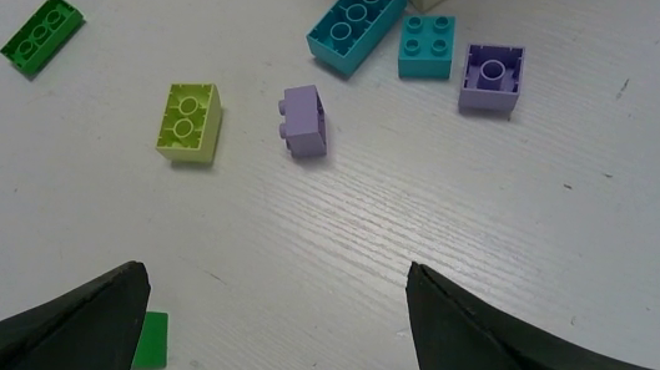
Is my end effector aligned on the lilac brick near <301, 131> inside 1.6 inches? no
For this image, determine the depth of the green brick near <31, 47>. 14.7 inches
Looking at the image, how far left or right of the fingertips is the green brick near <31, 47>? 7.9 inches to the left
